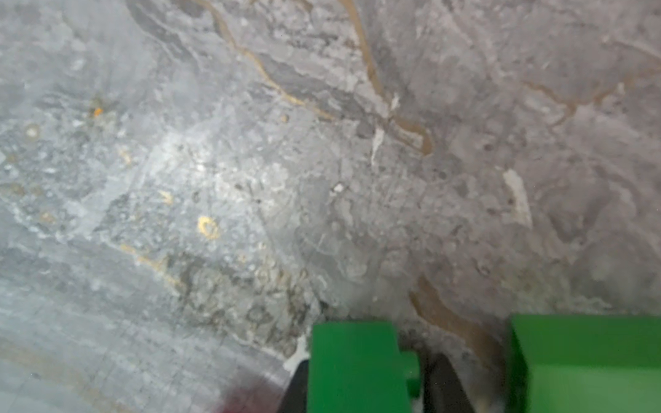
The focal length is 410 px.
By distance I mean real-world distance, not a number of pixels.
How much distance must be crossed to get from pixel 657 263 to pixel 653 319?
1.2 cm

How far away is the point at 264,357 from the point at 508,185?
0.236 ft

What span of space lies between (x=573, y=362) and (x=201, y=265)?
0.083 metres

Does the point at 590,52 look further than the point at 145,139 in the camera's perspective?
No

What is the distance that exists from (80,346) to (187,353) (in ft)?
0.098

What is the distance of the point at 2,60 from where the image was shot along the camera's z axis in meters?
0.094

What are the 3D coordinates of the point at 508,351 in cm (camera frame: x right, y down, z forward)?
(4.1, 3.1, 9.7)

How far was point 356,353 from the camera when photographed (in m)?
0.090

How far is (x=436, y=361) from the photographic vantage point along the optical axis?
0.300 feet

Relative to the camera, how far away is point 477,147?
0.270 feet

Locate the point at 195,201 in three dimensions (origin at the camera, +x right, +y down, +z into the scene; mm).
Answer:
(-31, -2, 98)

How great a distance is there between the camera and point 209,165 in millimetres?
95

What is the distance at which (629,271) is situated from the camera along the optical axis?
0.284 feet

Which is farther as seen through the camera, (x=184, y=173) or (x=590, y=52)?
(x=184, y=173)

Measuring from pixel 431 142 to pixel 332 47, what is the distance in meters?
0.027

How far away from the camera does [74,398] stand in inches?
5.03

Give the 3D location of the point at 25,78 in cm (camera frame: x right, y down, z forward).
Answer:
(-6.8, -2.8, 9.4)

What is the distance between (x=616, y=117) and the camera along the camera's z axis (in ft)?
0.247

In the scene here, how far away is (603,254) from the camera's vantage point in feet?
0.283

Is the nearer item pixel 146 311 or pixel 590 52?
pixel 590 52

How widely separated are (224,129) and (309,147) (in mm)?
19
